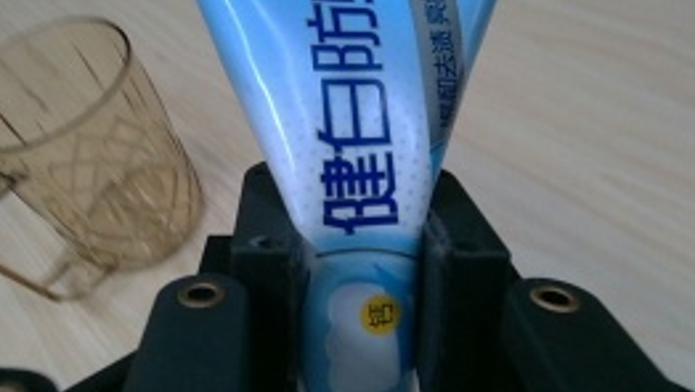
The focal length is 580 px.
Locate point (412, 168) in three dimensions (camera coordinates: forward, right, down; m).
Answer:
(0.082, 0.009, -0.004)

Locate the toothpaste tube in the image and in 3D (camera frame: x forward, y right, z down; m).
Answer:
(351, 43), at (0.080, 0.000, -0.021)

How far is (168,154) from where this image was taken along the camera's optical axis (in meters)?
0.254

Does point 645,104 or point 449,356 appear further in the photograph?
point 645,104

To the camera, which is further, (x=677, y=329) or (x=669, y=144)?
(x=669, y=144)

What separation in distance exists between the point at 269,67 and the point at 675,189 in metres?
0.243

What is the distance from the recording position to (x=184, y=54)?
0.375 metres

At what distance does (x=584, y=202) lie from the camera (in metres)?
0.270

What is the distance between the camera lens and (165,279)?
0.907 ft

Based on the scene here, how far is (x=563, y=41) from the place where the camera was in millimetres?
329

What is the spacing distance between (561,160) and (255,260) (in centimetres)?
24.1

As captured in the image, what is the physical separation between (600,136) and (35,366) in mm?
289

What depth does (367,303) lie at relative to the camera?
0.080 m

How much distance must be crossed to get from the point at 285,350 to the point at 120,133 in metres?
0.175

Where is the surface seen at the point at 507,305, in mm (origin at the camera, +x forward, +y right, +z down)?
(71, 19, 13)

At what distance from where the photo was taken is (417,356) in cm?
8.4

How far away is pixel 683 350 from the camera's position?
0.229 m

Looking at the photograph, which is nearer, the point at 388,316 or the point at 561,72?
the point at 388,316
